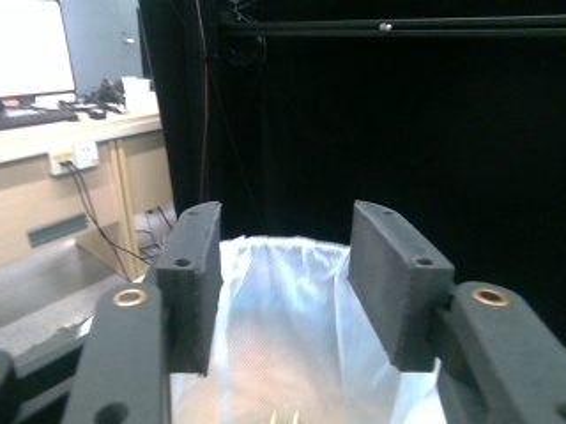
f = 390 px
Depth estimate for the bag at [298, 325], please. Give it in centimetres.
34.2cm
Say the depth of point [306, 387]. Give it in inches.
14.3in
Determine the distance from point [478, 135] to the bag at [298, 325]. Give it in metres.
0.799m
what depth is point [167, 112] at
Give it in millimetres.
1254mm
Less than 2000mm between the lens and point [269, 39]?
yep
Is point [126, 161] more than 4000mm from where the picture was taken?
nope
